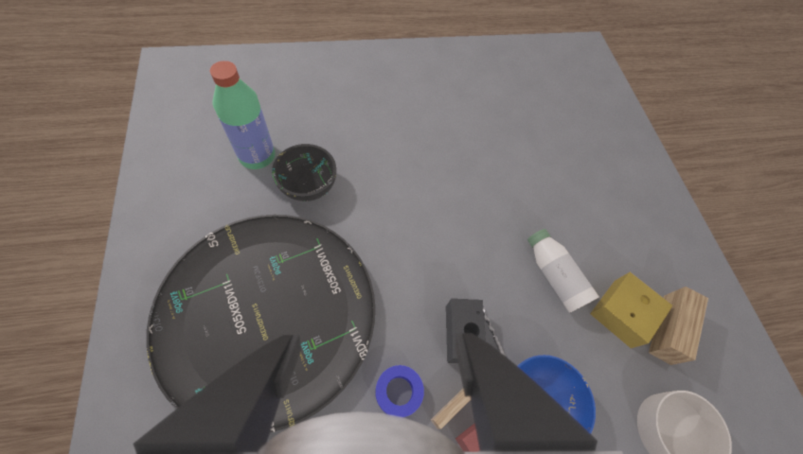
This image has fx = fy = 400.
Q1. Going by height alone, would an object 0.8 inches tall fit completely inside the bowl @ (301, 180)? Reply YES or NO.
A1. YES.

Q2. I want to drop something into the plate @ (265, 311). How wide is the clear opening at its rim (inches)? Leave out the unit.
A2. 10.4

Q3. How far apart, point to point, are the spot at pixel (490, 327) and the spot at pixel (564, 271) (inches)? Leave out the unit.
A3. 4.8

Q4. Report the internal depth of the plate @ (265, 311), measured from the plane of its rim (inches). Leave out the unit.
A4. 0.6

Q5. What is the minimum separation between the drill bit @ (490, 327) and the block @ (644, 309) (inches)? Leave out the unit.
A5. 5.4

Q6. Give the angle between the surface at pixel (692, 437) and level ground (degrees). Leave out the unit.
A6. 0

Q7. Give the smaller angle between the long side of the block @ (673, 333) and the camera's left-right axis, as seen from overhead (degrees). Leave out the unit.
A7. 60

